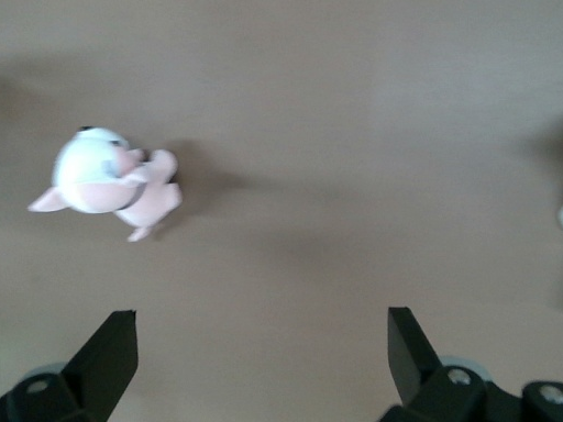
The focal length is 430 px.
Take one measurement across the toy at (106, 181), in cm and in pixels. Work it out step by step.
Real size ≈ 19.0 cm
Endpoints: (55, 165), (179, 204)
Size in the image = √((179 - 55)² + (204 - 165)²) = 130 px
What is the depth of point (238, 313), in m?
0.67
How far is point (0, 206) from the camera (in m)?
0.78
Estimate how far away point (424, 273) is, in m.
0.59
